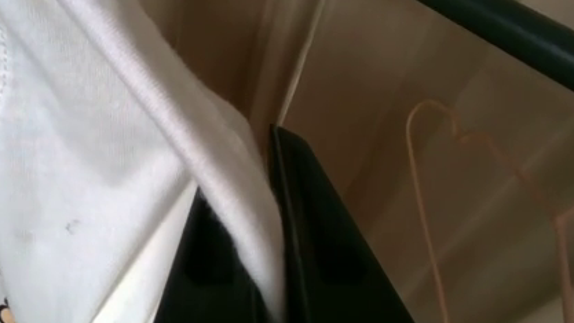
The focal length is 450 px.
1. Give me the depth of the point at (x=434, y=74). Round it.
~19 inches
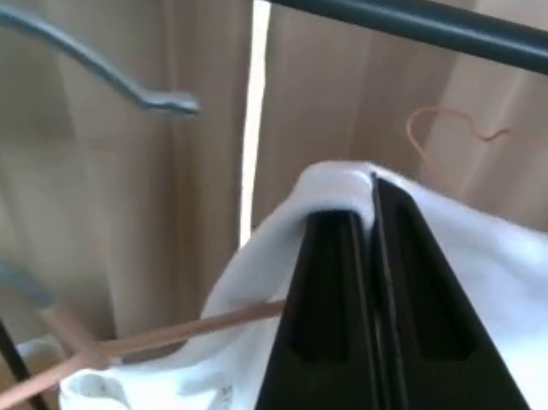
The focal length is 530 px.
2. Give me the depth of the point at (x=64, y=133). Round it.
~28 inches
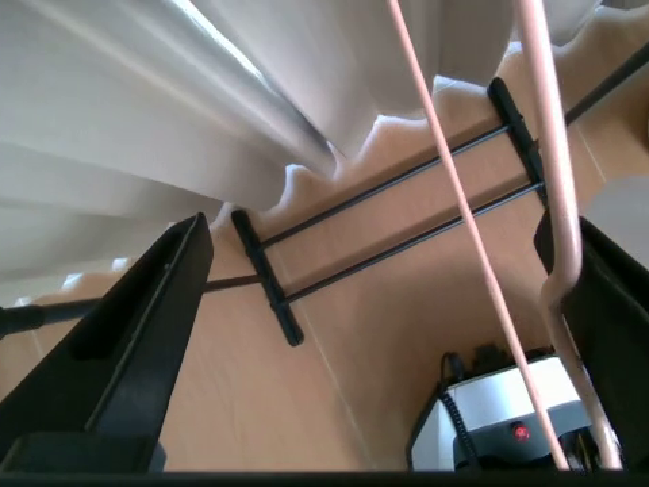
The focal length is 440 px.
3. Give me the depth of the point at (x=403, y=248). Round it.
~44 inches
